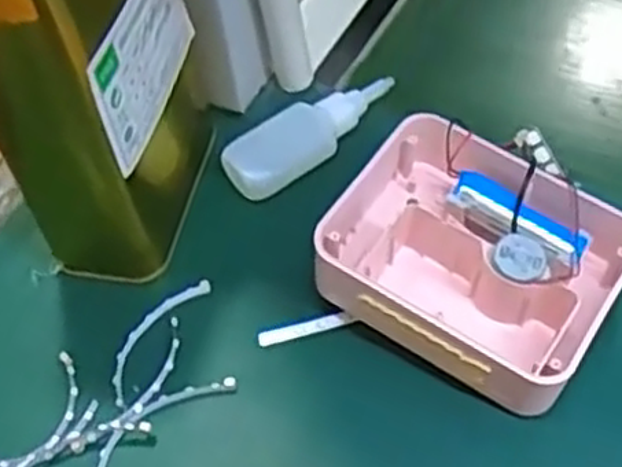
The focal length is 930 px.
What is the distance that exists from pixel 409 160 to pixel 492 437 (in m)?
0.14

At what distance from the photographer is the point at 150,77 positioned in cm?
42.6

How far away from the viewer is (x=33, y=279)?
480mm

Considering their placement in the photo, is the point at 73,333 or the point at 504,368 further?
the point at 73,333

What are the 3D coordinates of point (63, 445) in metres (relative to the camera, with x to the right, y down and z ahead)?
(-0.111, 0.095, 0.424)

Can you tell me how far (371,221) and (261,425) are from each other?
0.365ft

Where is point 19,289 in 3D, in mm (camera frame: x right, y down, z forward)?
(-146, 28, 475)

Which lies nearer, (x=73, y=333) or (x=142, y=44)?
(x=142, y=44)

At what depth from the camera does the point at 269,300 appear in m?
0.46

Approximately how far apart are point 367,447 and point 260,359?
67 mm

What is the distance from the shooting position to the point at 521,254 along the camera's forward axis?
41.8cm

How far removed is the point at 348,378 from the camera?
43.8cm

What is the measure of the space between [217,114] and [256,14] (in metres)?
0.06

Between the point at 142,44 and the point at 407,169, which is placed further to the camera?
the point at 407,169

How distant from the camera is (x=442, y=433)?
41.7cm

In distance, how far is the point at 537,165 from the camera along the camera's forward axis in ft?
1.46

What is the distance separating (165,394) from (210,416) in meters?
0.02

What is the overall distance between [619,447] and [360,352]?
0.12 m

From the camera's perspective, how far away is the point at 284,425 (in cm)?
43.1

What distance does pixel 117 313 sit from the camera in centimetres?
46.6

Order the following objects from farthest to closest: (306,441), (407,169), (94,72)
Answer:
(407,169) → (306,441) → (94,72)

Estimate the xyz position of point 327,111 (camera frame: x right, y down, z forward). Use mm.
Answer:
(9, -66, 509)

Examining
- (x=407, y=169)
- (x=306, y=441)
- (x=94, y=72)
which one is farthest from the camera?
(x=407, y=169)
